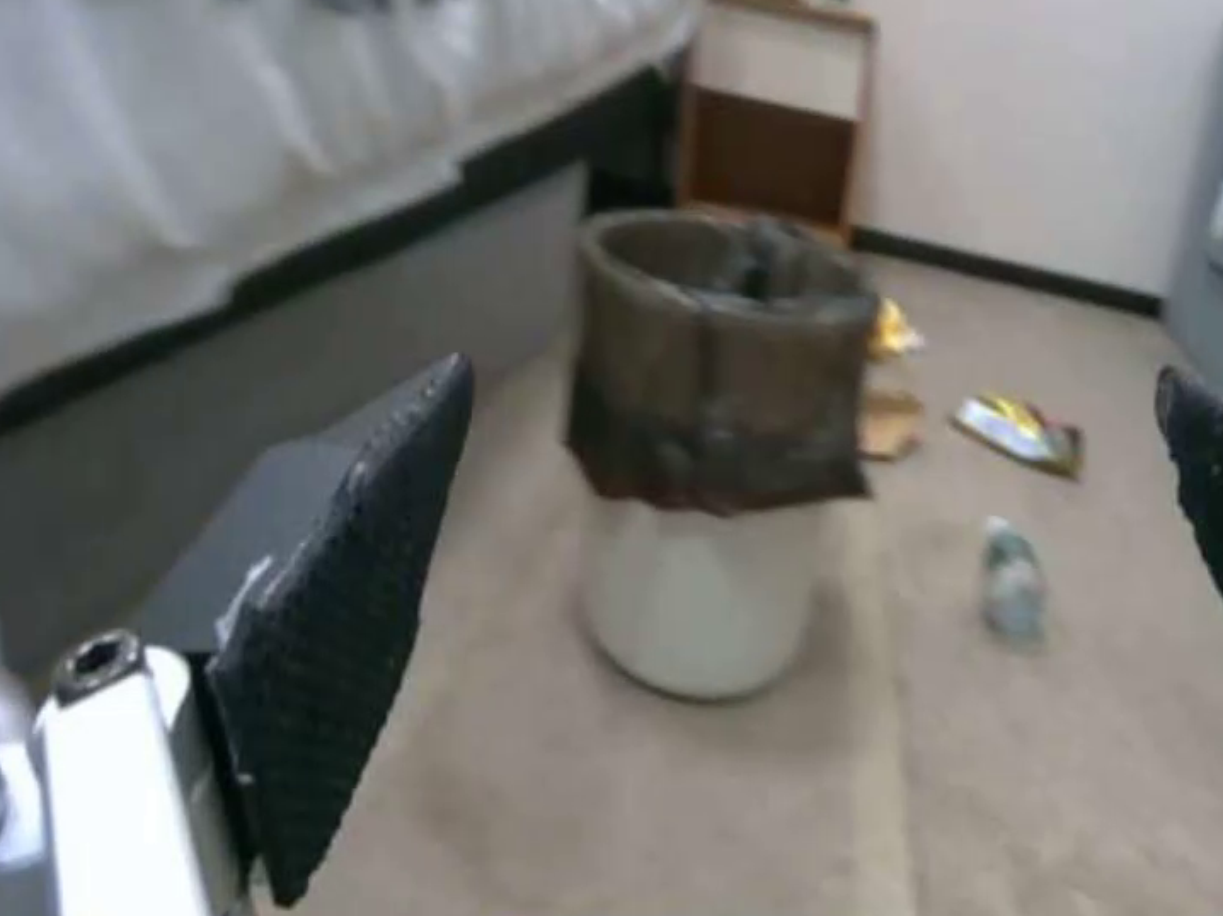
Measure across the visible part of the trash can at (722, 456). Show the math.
Real size ≈ 21.9 cm
Endpoints: (570, 448), (860, 465)
Size in pixels = sqrt((860 - 570)^2 + (465 - 448)^2) = 290 px
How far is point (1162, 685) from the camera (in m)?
0.78
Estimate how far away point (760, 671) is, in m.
0.65
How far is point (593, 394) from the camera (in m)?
0.62
